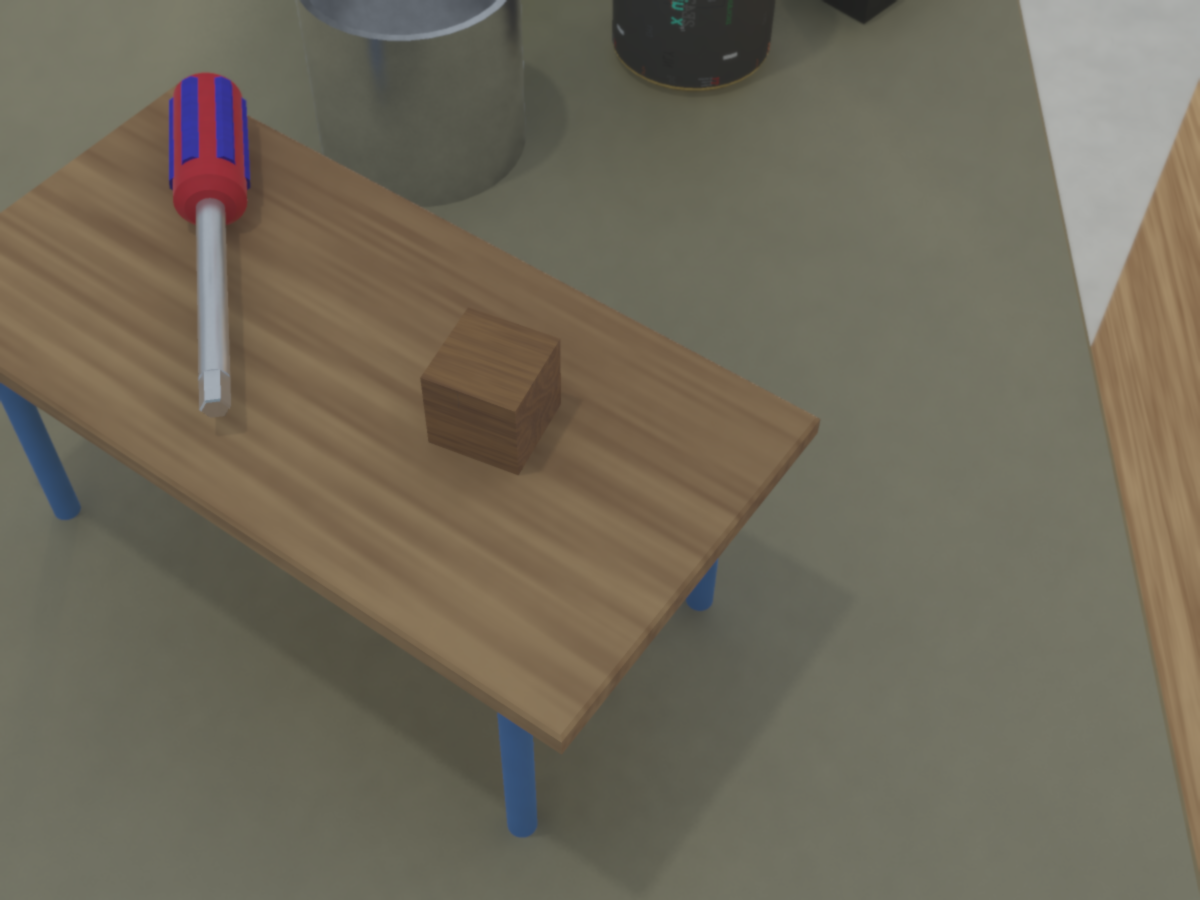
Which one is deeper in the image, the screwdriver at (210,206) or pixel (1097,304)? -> Pixel (1097,304)
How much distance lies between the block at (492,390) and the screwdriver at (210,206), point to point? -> 11.0 centimetres
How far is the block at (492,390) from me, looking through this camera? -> 36.6 centimetres
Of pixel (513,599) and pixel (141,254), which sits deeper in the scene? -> Pixel (141,254)
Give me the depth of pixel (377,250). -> 43.0 centimetres
